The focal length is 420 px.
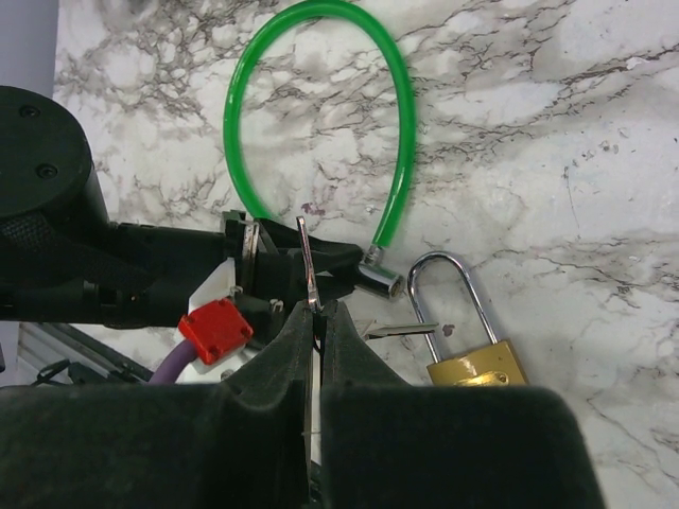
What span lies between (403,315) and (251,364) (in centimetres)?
22.1

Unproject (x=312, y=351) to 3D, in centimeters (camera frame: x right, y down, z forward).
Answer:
(-0.7, 2.2, 9.8)

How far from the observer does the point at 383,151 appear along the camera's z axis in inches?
12.16

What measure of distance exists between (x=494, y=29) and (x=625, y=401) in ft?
0.77

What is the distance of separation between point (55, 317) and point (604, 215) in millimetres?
294

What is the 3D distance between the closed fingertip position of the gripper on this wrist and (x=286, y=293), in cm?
6.2

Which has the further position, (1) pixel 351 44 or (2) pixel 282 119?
(2) pixel 282 119

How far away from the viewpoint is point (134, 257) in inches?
8.23

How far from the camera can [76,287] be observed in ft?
0.64

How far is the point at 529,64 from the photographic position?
0.828ft

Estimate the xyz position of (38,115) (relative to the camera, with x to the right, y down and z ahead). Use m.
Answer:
(-0.111, -0.052, 0.150)

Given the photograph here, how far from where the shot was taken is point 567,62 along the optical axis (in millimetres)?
241

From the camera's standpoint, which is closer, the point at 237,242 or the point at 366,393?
the point at 366,393

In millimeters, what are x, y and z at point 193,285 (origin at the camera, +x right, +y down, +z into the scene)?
(-77, 15, 214)

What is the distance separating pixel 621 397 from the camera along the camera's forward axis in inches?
8.95

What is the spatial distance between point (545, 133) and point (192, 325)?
0.23m

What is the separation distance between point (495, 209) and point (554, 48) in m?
0.10

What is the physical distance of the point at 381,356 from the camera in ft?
1.02

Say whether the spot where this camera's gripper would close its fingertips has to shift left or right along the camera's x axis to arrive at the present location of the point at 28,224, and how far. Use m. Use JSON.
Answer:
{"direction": "left", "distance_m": 0.100}

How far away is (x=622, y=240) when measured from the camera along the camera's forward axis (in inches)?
8.93

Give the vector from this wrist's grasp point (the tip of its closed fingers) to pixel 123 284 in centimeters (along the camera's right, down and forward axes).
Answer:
(-10.0, -0.6, 5.0)

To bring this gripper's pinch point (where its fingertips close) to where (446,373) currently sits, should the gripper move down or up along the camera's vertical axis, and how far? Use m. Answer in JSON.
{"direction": "down", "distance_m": 0.056}

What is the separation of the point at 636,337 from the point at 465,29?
0.22 metres

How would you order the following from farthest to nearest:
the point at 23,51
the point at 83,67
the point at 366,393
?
the point at 23,51 → the point at 83,67 → the point at 366,393

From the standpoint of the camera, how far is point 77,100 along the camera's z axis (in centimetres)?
57.5

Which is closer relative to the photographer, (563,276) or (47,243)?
(47,243)

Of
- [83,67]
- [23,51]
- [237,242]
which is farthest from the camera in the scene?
[23,51]
